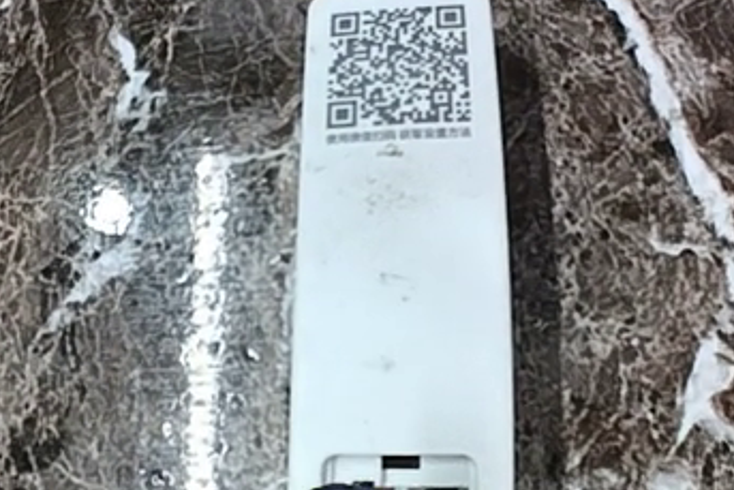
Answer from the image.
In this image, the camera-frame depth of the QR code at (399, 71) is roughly 12.7 centimeters.
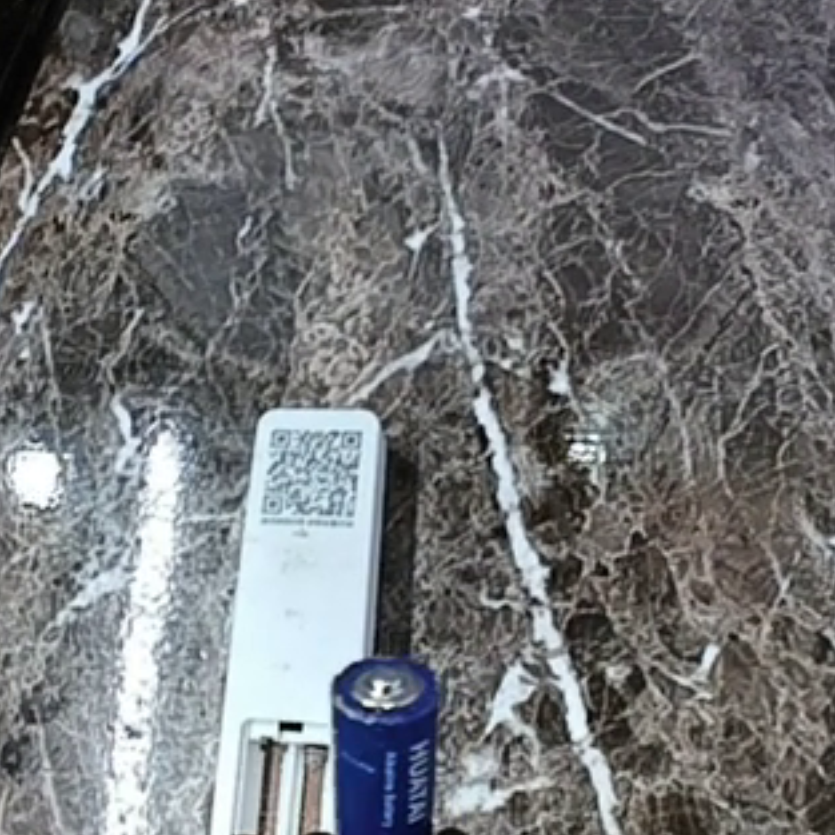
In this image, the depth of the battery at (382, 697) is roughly 8.0 centimeters.
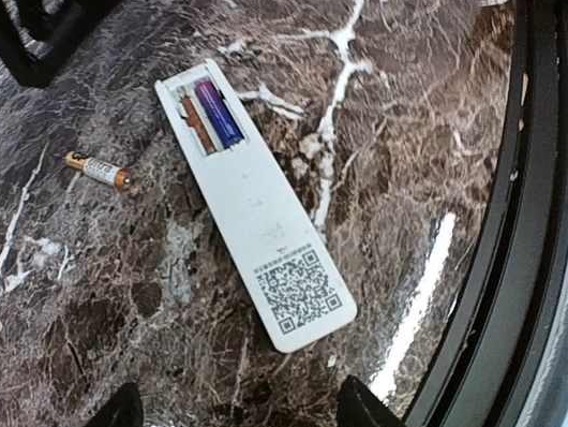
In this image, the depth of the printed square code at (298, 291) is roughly 13.6 centimeters.
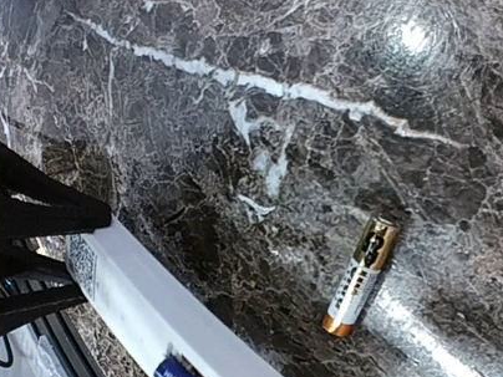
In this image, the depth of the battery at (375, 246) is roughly 12.8 centimeters.
